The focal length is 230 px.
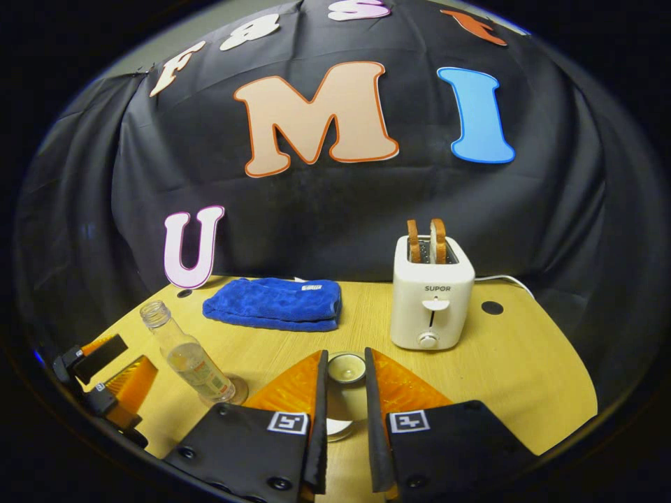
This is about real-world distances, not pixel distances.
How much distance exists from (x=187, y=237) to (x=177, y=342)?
586 millimetres

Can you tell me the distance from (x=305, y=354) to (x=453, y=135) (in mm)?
601

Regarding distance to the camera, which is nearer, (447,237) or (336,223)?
(447,237)

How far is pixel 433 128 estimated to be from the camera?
0.396m

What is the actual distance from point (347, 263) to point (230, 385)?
441 millimetres

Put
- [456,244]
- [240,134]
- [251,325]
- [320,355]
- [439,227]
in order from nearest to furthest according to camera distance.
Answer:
[320,355]
[439,227]
[456,244]
[251,325]
[240,134]

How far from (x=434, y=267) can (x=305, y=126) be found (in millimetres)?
459

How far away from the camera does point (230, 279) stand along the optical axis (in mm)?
693

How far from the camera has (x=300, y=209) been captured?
1.855 feet

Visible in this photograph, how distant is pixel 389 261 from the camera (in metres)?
0.562

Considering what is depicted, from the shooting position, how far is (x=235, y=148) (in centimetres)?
51.0

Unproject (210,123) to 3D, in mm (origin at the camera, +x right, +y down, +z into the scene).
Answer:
(-374, -428, 472)

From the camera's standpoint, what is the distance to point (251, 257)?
0.669 metres

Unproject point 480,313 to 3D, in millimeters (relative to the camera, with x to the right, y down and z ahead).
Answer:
(313, 151, 392)

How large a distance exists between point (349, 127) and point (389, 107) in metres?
0.111

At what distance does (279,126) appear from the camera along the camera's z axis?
0.466 m

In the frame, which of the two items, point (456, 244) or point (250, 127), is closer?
point (456, 244)

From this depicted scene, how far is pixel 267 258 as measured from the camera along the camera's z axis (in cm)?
65.6

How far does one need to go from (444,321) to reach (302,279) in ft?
1.476

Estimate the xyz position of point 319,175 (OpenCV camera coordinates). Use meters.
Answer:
(-0.040, -0.210, 0.515)

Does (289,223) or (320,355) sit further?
(289,223)

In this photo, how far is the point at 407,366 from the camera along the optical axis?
303 millimetres

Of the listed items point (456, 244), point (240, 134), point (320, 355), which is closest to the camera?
point (320, 355)
